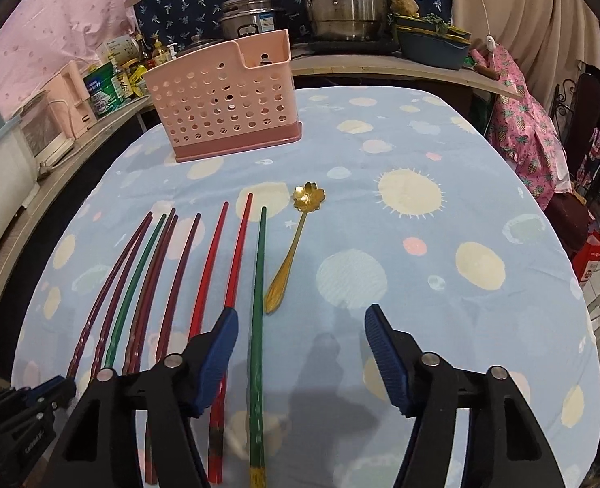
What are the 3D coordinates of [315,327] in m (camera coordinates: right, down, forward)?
(0.010, 0.053, 0.153)

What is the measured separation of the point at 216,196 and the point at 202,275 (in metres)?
0.098

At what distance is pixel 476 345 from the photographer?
0.123m

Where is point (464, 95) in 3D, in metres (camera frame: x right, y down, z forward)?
(0.504, -0.459, 0.548)

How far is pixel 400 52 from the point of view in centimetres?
61.5

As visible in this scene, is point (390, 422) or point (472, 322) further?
point (472, 322)

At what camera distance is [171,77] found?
0.224 metres

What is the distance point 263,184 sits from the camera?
24.9cm

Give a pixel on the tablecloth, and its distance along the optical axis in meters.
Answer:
(442,300), 0.148 meters

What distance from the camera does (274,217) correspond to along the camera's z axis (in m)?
0.217

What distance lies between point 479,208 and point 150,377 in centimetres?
26.5

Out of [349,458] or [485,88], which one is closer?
[349,458]

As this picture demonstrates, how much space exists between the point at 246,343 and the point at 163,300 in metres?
0.084

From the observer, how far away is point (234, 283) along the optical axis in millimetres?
178

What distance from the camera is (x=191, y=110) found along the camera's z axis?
262 mm

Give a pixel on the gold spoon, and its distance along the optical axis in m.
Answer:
(297, 239), 0.199 m

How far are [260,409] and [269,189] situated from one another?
19.3 cm

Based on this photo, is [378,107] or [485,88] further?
[485,88]

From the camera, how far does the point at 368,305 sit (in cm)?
15.6
